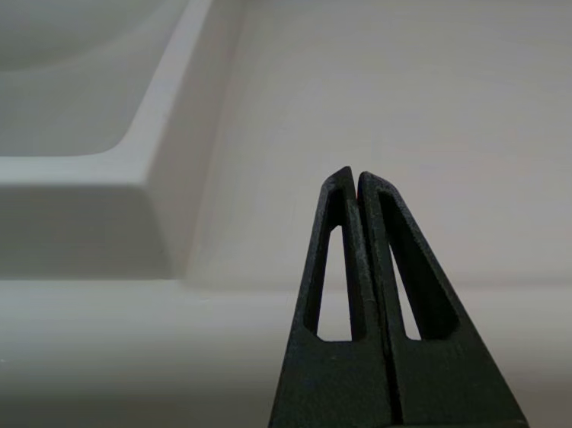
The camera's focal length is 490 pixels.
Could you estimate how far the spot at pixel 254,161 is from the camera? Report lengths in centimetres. 29.9 cm
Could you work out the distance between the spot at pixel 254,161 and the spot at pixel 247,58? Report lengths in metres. 0.127 m
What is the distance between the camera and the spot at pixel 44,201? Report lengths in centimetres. 20.7 cm
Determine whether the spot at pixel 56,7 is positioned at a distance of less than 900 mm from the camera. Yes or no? Yes
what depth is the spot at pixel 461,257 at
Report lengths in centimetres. 24.2 cm
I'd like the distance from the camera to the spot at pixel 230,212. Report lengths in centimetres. 27.0 cm
